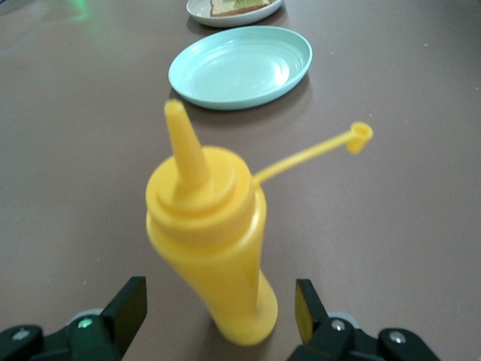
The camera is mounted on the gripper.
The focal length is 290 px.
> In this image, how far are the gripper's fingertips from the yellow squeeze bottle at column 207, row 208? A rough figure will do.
4 inches
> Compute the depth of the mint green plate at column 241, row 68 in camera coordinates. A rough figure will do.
17 inches
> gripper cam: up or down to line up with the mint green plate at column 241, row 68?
Up
